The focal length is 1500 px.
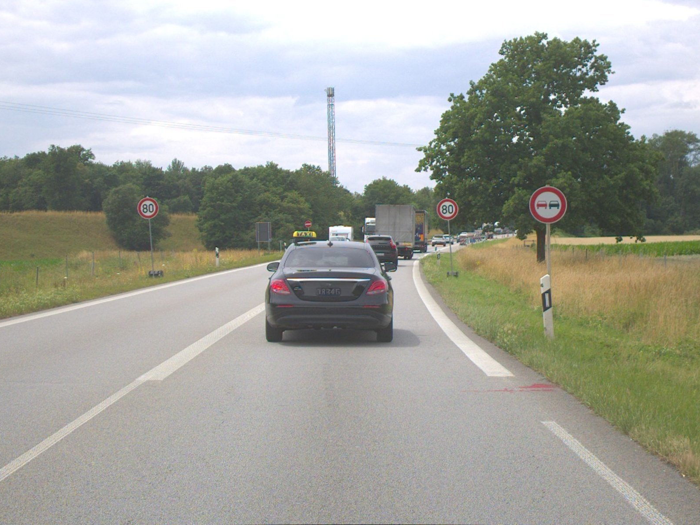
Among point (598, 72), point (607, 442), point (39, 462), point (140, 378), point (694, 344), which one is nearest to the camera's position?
point (39, 462)

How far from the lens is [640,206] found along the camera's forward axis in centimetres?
7393

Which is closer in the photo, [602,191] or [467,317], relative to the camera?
[467,317]

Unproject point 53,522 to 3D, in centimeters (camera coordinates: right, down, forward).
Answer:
(-156, 136, 790)

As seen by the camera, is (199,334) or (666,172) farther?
(666,172)

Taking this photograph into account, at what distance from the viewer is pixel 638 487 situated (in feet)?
29.7

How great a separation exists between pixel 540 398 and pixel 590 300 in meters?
21.4

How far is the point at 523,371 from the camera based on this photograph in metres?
16.7

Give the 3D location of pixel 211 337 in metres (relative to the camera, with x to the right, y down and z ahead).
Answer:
(-2.04, 1.10, 22.11)

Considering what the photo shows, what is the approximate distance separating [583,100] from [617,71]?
3165 millimetres

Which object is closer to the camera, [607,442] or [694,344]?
[607,442]

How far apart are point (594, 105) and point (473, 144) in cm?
655

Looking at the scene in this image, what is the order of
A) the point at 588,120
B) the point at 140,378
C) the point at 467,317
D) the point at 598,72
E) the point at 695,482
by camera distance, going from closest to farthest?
the point at 695,482
the point at 140,378
the point at 467,317
the point at 588,120
the point at 598,72

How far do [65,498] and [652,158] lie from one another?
2733 inches

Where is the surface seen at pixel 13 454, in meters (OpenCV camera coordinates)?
(-2.31, 1.31, 10.30)

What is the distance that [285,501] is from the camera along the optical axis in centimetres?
847

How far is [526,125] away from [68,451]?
6369 cm

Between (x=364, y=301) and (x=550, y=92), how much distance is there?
55146 millimetres

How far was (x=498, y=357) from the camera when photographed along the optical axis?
18.7m

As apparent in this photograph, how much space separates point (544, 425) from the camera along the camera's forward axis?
1196cm

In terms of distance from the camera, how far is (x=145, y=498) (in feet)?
28.0

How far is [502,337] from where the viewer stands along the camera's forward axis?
872 inches

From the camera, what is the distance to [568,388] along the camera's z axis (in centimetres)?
1485
